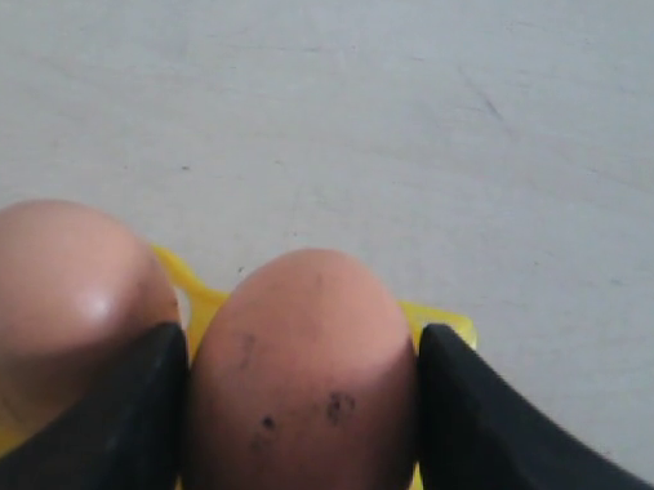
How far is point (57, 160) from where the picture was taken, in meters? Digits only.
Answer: 0.197
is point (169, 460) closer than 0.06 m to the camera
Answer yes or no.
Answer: No.
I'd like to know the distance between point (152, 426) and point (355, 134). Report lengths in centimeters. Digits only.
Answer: 13.2
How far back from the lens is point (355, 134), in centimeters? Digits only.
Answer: 20.6
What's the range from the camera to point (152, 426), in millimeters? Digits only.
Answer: 96
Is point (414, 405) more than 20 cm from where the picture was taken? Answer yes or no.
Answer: No.
